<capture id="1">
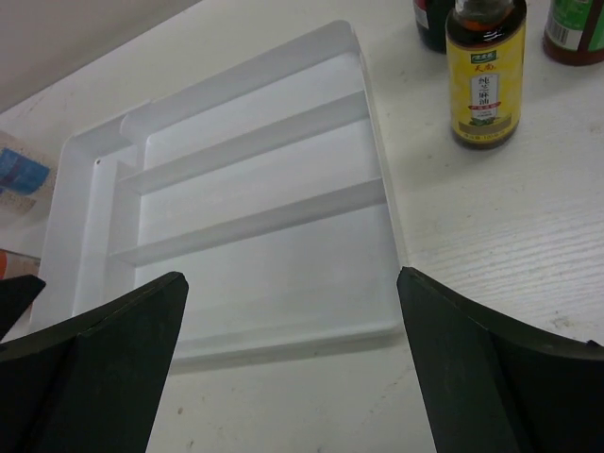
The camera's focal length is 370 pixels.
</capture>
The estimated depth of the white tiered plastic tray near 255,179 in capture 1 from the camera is 345 millimetres.
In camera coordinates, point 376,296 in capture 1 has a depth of 265 millimetres.
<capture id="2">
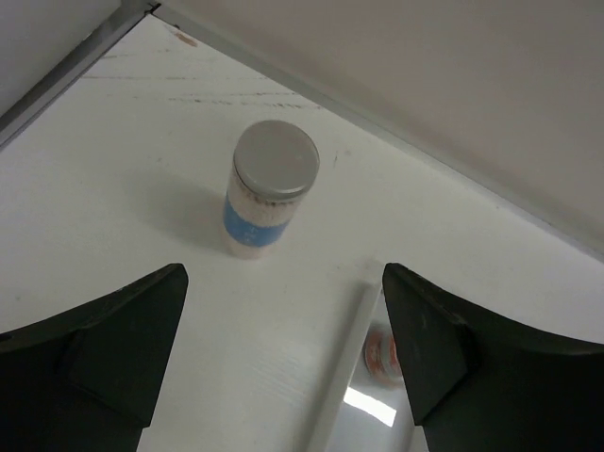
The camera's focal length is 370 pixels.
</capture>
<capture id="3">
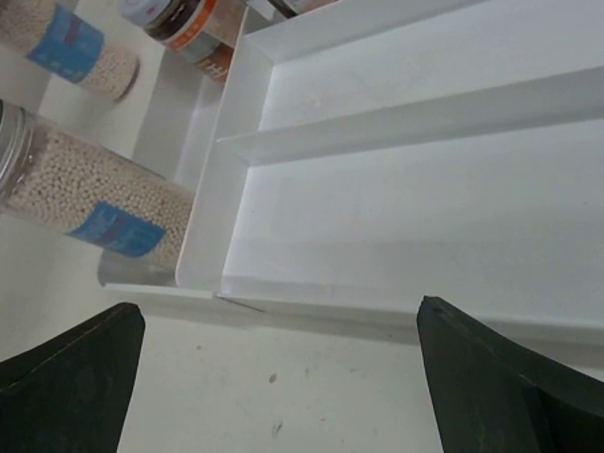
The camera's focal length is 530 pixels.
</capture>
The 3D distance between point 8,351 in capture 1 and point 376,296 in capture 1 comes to 222 millimetres.
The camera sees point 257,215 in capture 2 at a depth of 275 millimetres.
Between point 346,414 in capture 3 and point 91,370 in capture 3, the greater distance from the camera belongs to point 346,414 in capture 3.
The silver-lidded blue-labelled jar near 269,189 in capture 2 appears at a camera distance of 239 millimetres.
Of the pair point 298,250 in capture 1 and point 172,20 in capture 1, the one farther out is point 172,20 in capture 1.
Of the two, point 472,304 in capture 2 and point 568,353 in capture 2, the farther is point 472,304 in capture 2.
